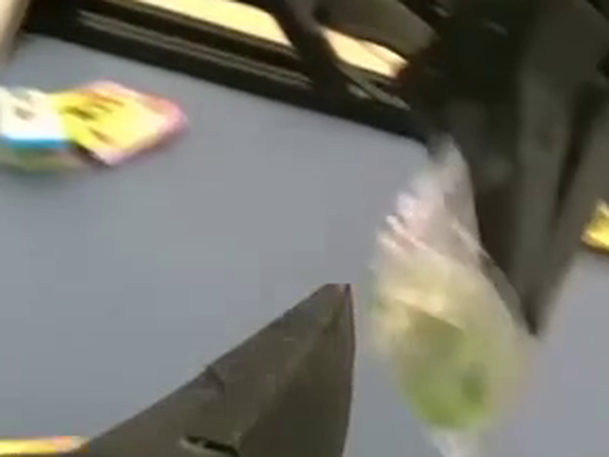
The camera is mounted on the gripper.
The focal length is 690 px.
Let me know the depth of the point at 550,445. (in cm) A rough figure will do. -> 33 cm.
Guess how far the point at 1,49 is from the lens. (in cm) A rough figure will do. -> The camera is 50 cm from the point at 1,49.
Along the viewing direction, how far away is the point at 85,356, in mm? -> Roughly 320 mm from the viewpoint.
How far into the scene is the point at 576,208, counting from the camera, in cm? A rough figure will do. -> I'd say 15 cm.
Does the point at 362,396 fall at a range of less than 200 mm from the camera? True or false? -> false
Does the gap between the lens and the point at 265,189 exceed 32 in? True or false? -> false
